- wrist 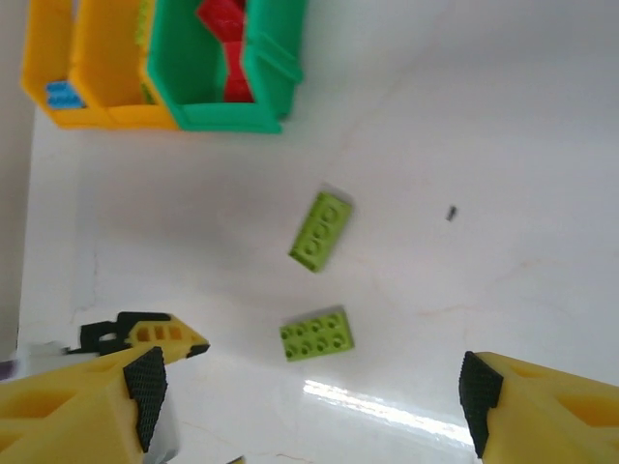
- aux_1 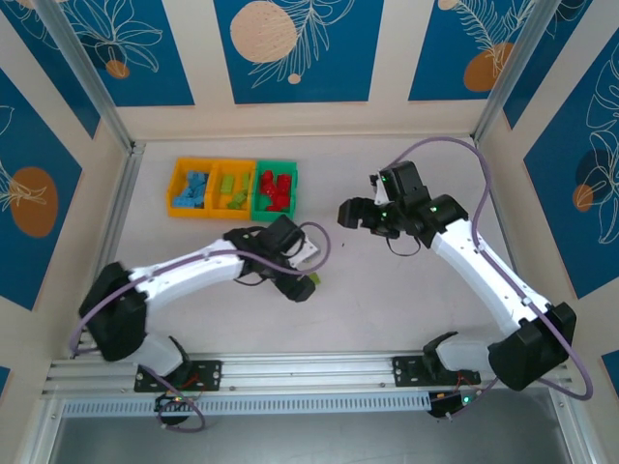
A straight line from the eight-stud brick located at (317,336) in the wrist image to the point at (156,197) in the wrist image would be 256 millimetres long.
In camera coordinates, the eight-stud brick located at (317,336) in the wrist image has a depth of 320 millimetres.
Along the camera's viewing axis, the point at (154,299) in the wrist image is 441 millimetres out.
